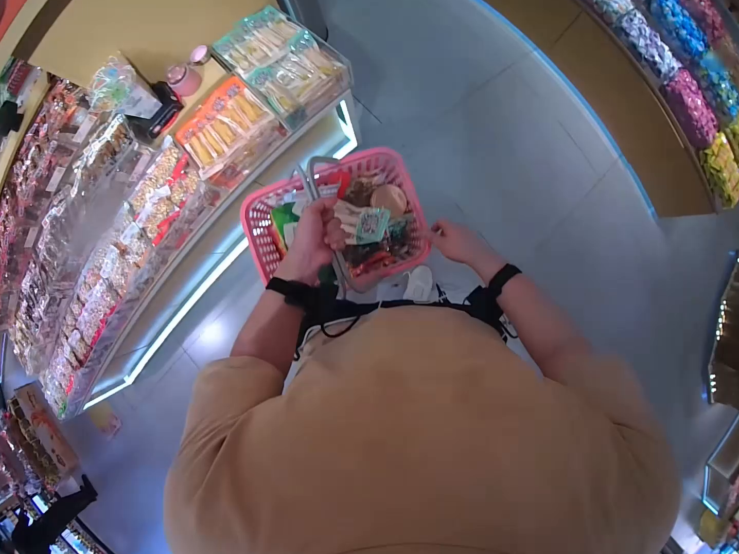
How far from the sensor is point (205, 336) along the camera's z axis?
160.5 cm

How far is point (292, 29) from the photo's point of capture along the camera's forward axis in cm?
76.1

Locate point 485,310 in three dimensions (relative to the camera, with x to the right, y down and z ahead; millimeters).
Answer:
(200, 59, 518)

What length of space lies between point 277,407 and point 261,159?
0.819m

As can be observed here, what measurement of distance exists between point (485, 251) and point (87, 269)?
48.33 inches

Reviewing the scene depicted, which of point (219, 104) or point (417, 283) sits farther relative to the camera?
point (417, 283)

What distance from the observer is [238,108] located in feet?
2.525

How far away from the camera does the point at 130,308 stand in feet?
2.942

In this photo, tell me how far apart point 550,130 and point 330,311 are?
1677 mm

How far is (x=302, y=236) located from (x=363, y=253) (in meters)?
0.242

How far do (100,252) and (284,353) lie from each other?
0.879 meters

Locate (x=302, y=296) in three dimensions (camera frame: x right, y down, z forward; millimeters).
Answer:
(-109, 31, 503)

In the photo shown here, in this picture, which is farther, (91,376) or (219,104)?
(91,376)

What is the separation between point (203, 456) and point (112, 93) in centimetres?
82.9

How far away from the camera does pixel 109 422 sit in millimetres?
1478

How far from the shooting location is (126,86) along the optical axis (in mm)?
502

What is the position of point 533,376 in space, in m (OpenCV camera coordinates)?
(0.170, 0.105, 0.287)

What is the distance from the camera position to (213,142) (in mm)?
770

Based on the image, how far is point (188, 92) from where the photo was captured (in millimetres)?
730

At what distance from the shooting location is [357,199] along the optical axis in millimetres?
762
